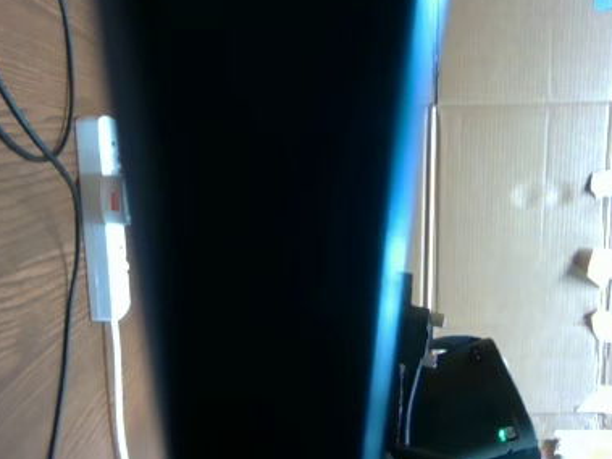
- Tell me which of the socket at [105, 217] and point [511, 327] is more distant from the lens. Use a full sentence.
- Between point [511, 327] and the socket at [105, 217], the one that lies farther from the camera is point [511, 327].
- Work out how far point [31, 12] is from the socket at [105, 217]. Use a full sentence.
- distance from point [31, 12] to the socket at [105, 217] is roughly 18.6 centimetres
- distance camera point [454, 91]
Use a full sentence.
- Point [454, 91] lies at roughly 90.1 centimetres from the camera.
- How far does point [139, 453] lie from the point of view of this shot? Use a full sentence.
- Relative to the camera, point [139, 453] sits at a depth of 64.3 centimetres.
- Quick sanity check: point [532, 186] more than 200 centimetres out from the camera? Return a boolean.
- False
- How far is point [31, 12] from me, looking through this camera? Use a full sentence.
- Looking through the camera, point [31, 12] is about 40.0 centimetres away.
